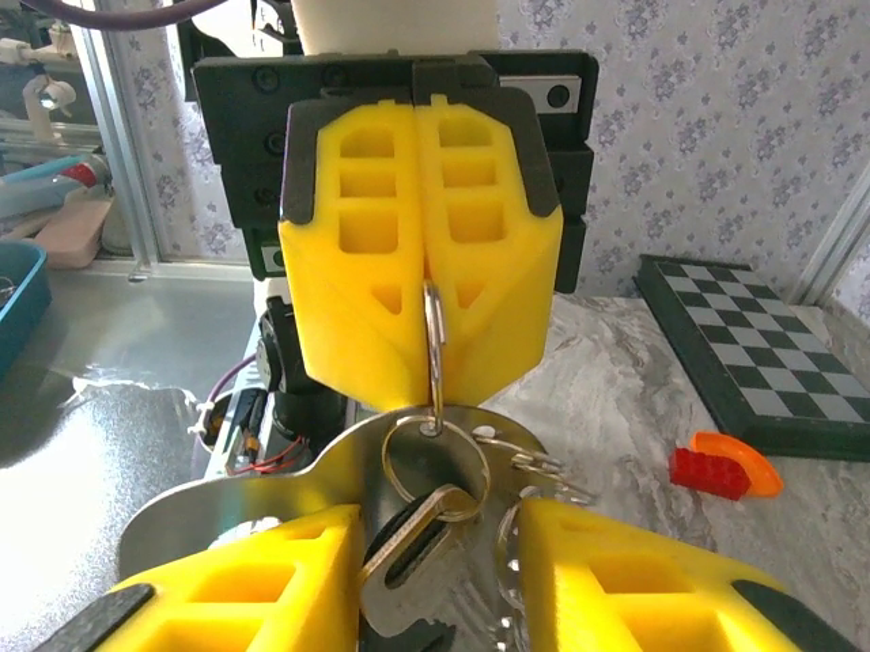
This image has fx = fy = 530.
Query: Distance, please: fingertips to the small black-headed silver key located at (408, 538). Tell me briefly.
Result: Looks like 1.5 centimetres.
